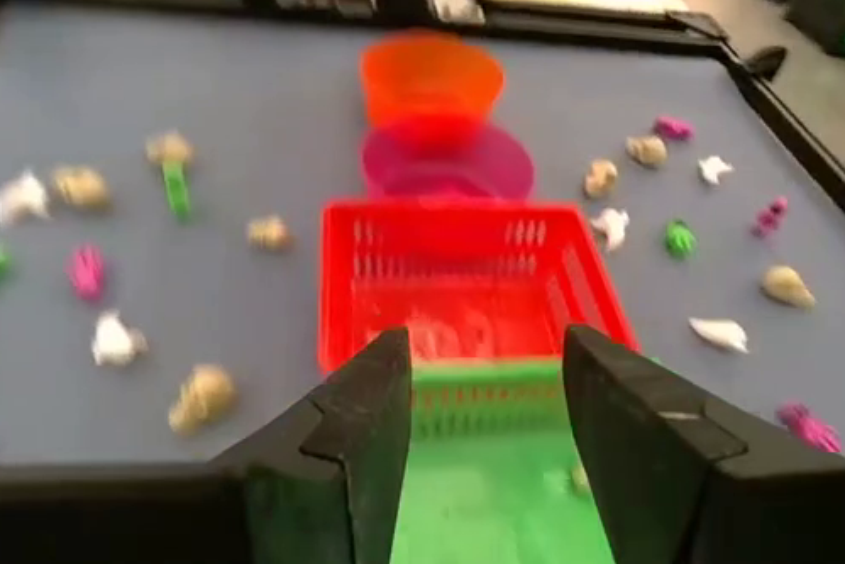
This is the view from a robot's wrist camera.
Operator: What two moves in the plane at right angles to the fingers would put the TCP in line with the green basket near (497, 517)?
Robot: The offset is 2.0 centimeters to the right and 14.6 centimeters down.
Operator: if the hand moves 4 centimeters straight ahead, does it still fall short of the green basket near (497, 517)
Robot: yes
